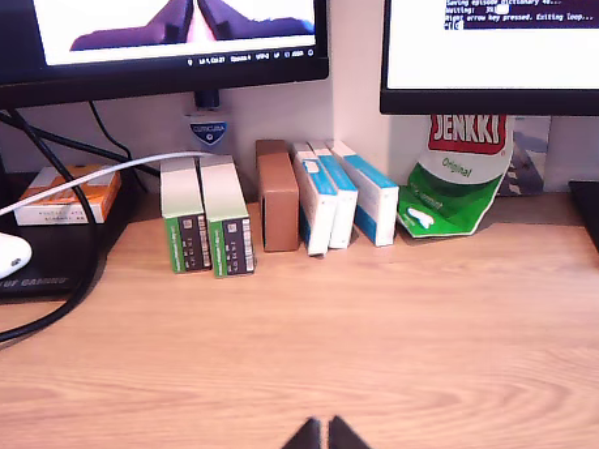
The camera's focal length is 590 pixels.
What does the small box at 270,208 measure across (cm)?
3 cm
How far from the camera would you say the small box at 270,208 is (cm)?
48 cm
